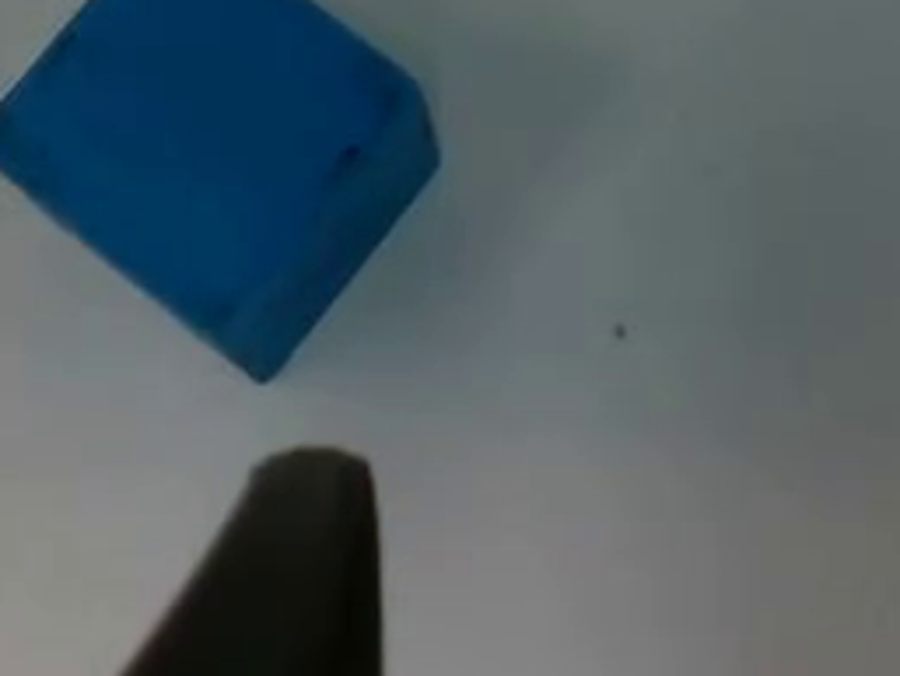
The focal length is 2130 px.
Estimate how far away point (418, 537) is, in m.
0.35
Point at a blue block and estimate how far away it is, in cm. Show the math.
Position in the image: (204, 120)
Edge pixels: (117, 264), (320, 10)
Size in pixels = sqrt((320 - 117)^2 + (264 - 10)^2) = 325 px
Physical size ≈ 4.9 cm
Distance = focal length * physical size / size in pixels = 2130 * 4.9 / 325 = 32.1 cm
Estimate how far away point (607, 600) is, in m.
0.35
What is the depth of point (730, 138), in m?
0.37
